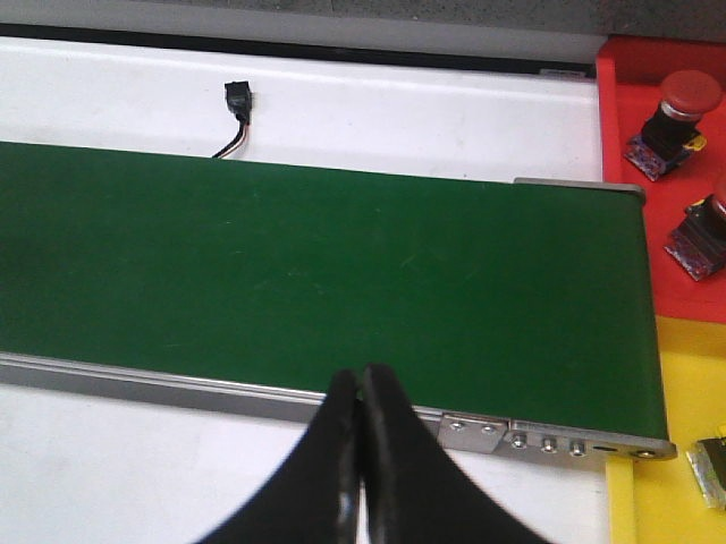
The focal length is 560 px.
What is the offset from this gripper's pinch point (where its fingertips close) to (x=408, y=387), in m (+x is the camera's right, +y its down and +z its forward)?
(0.023, 0.035, 0.176)

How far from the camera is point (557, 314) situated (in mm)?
308

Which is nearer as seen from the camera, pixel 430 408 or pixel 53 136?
pixel 430 408

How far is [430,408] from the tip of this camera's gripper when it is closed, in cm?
17.9

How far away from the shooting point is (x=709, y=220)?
349 mm

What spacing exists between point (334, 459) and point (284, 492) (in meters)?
0.010

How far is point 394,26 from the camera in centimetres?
47.6

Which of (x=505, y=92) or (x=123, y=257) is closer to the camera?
(x=123, y=257)

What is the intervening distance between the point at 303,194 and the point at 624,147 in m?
0.261

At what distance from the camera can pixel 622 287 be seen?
0.313 metres

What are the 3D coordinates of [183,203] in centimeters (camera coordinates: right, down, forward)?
(-11.3, -3.6, 35.8)

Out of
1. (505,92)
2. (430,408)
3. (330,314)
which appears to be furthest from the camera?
(505,92)

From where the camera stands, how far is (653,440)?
0.271 meters

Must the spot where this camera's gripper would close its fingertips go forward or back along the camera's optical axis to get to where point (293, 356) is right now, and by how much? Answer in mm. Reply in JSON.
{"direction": "forward", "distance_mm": 188}

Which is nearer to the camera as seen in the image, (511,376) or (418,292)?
(511,376)

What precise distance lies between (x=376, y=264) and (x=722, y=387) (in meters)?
0.227

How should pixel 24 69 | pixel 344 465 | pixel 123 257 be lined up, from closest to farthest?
pixel 344 465 → pixel 123 257 → pixel 24 69

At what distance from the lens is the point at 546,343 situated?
300 mm

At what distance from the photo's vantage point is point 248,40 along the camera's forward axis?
0.526 m

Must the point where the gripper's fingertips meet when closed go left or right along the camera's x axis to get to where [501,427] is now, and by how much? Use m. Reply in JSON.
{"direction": "right", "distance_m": 0.069}

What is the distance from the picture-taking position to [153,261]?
33.9 centimetres

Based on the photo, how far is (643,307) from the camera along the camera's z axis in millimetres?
307

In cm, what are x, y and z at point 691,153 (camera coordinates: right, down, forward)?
(23.6, -7.5, 40.0)

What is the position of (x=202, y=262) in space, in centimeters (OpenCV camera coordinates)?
(-9.4, 0.2, 33.6)

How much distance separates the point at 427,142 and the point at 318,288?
194mm

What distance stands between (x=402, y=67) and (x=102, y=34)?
291 millimetres

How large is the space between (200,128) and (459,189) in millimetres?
249
